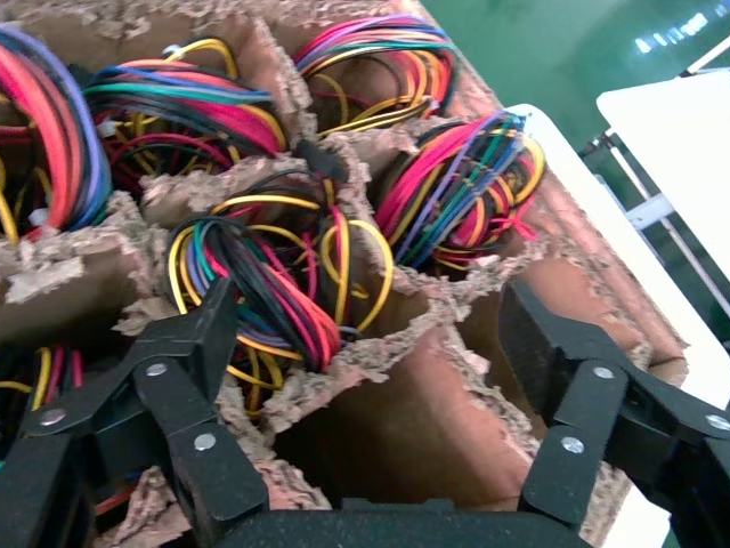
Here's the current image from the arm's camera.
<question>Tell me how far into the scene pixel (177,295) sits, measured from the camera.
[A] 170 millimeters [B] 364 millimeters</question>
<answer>[A]</answer>
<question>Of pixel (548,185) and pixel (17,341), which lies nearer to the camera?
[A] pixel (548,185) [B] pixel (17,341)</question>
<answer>[B]</answer>
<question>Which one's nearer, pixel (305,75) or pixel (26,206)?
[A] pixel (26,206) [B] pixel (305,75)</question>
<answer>[A]</answer>
